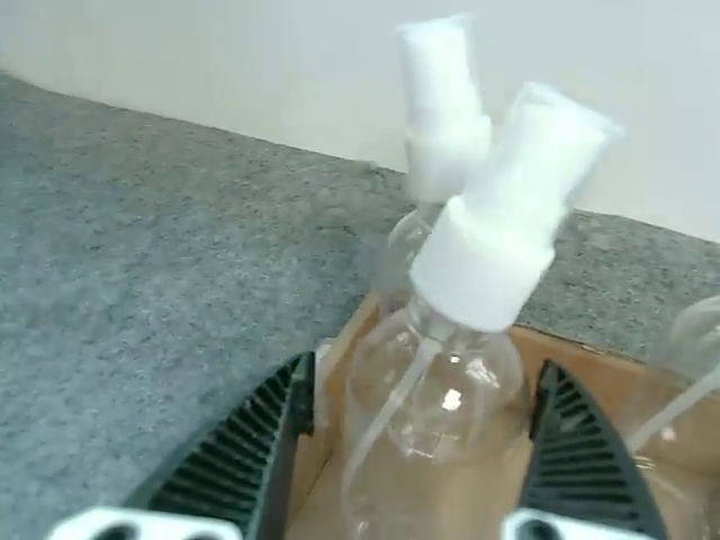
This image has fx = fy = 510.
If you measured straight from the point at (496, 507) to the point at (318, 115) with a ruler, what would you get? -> 27.7 cm
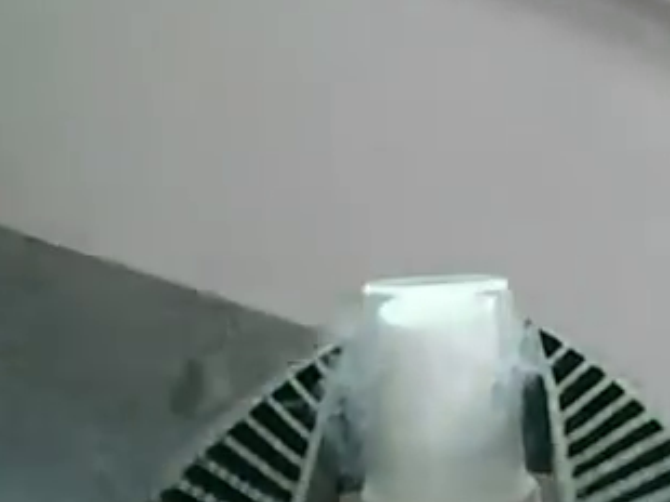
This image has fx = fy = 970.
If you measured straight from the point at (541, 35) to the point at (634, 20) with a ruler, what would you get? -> 4.2 cm
